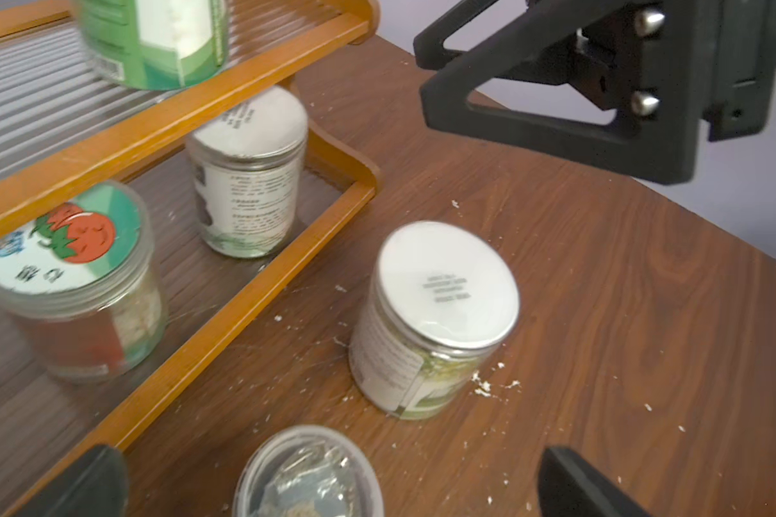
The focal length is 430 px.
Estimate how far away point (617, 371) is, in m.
0.34
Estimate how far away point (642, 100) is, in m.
0.13
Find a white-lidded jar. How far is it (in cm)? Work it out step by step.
Position in the image: (245, 150)
Edges: (194, 183), (302, 165)
Size in the image = √((302 - 194)² + (183 - 165)²) = 109 px
Actual size ≈ 7.5 cm
Distance from the camera = focal length · actual size / size in the image = 430 · 7.5 / 109 = 29.6 cm
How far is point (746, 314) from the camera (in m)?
0.40
